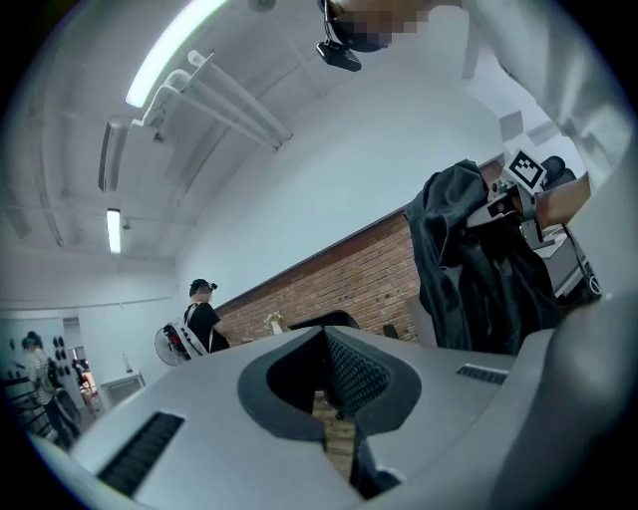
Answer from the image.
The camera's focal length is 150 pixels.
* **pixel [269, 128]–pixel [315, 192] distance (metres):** 0.944
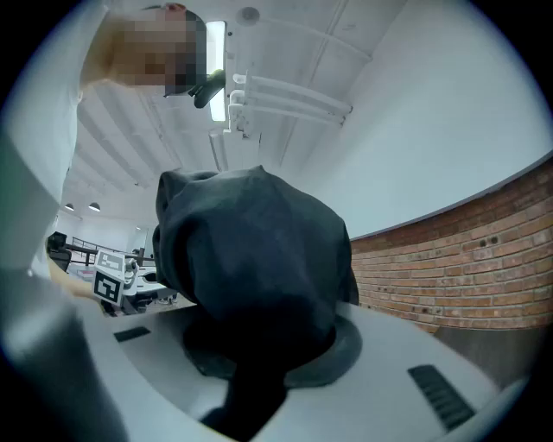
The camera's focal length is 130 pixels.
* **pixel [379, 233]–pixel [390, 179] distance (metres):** 0.451
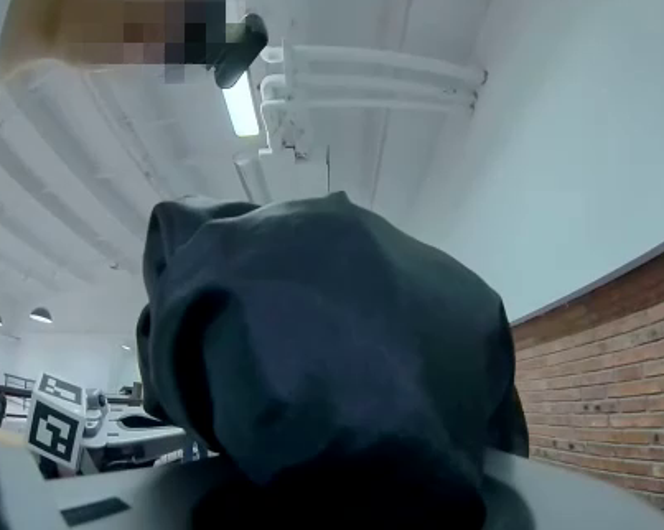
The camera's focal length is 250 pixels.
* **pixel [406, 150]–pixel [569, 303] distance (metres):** 1.875
